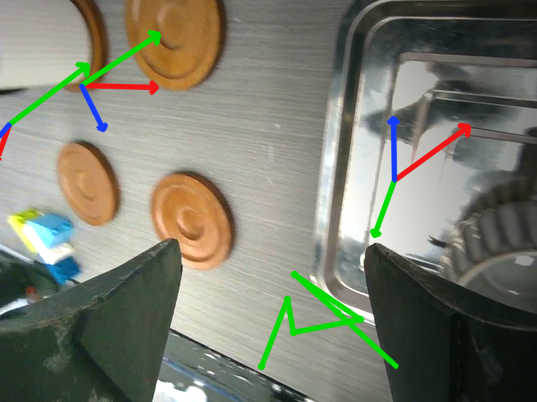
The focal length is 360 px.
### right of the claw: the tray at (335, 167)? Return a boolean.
true

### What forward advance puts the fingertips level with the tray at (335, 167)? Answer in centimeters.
Along where the gripper points, the separation between its tips and the tray at (335, 167) is 12.4 centimeters.

